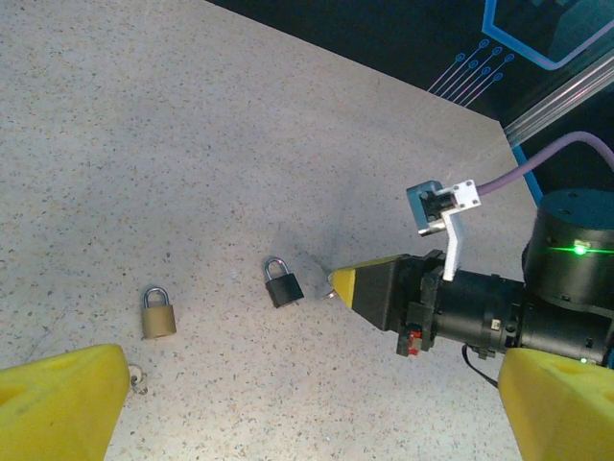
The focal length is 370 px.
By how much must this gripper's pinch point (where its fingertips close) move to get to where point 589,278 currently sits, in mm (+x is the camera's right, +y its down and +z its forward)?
(164, -6, 123)

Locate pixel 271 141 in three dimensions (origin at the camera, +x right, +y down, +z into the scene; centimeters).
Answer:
(-4.5, -11.2, 47.3)

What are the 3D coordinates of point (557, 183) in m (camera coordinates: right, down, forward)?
(0.538, -0.099, 0.794)

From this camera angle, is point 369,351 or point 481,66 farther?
point 481,66

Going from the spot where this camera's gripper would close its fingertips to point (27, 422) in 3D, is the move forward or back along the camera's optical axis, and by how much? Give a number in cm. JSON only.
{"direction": "back", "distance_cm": 3.0}

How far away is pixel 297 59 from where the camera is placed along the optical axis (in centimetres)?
58.2

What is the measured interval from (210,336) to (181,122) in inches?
9.45

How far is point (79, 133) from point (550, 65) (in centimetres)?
82.4

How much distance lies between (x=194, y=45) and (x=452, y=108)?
53.1cm

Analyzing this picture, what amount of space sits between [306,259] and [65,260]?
0.749ft

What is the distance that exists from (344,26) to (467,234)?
39.0 cm

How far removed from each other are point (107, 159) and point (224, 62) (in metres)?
0.226

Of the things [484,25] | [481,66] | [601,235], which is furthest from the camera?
[481,66]

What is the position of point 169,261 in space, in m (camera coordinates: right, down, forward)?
(-0.126, 0.029, 0.342)

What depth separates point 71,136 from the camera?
35.0 cm

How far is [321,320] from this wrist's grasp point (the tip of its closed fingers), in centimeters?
30.6

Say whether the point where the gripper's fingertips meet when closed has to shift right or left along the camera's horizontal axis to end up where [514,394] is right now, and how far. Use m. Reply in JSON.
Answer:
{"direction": "right", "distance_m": 0.048}

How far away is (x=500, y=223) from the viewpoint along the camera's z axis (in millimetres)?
657

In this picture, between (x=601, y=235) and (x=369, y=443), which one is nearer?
(x=601, y=235)

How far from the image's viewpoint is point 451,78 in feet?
2.390

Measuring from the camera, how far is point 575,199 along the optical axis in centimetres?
23.5

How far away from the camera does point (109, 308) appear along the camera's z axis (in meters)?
0.301

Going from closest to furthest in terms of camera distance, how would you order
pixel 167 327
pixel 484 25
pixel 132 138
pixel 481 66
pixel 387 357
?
pixel 167 327 → pixel 132 138 → pixel 387 357 → pixel 484 25 → pixel 481 66

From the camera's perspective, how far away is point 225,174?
41.7 centimetres

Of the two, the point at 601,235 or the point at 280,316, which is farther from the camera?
the point at 280,316

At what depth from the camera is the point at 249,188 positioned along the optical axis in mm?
424

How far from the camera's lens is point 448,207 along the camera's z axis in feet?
0.906
